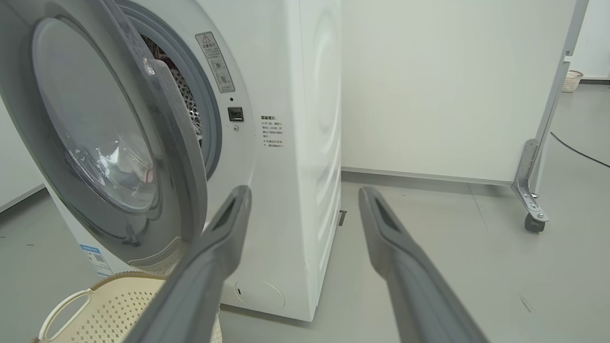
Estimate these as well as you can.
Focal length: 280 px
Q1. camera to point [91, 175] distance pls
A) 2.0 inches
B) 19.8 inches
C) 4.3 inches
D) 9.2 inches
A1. B

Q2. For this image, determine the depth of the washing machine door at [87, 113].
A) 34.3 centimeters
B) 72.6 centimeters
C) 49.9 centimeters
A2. C

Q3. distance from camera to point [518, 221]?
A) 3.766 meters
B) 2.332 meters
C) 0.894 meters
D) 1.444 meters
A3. C

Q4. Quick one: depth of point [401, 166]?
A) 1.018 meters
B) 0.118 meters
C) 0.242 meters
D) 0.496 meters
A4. A

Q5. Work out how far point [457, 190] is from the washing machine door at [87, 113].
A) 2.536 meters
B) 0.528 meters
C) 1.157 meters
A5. C

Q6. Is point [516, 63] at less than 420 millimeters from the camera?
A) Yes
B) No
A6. B

